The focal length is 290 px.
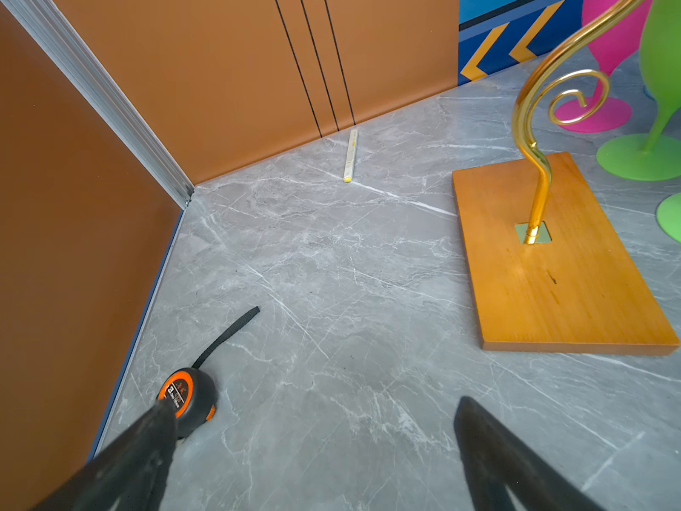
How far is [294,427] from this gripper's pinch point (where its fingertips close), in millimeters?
205

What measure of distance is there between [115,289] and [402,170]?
0.477 meters

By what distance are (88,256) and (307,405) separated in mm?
386

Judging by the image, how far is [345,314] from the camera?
324 mm

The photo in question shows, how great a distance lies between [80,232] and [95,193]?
0.243 feet

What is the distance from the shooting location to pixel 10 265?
305 millimetres

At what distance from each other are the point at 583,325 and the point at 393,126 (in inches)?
15.43

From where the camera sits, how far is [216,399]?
0.305 meters

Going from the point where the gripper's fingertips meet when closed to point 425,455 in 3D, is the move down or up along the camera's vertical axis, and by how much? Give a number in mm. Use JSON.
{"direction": "down", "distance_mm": 97}

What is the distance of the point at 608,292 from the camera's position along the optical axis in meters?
0.249

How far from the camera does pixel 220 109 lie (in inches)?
21.32

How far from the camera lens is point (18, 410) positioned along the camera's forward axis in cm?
28.5

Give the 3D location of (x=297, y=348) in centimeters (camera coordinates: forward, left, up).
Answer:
(31.4, 4.9, -9.6)

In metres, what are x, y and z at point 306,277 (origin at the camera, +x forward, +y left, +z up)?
(0.370, 0.047, -0.027)

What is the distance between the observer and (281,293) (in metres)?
0.366

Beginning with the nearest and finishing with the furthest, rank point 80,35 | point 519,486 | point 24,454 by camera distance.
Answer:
point 519,486
point 24,454
point 80,35

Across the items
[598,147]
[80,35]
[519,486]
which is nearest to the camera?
[519,486]

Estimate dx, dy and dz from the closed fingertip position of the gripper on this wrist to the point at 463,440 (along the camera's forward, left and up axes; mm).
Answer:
(0, -47, -5)

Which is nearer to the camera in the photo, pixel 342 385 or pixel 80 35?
pixel 342 385

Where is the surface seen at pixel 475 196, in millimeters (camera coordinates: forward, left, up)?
(344, -153, 63)

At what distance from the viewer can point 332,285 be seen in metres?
0.352

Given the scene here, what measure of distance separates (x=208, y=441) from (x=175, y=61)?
0.552m

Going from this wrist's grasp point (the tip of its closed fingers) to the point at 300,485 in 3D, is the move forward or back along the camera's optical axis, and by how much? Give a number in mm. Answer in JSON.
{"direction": "forward", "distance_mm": 147}

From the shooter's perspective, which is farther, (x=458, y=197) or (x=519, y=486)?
(x=458, y=197)

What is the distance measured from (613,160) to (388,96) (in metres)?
0.360

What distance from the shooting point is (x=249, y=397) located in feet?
0.974

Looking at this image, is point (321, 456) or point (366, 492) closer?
point (366, 492)
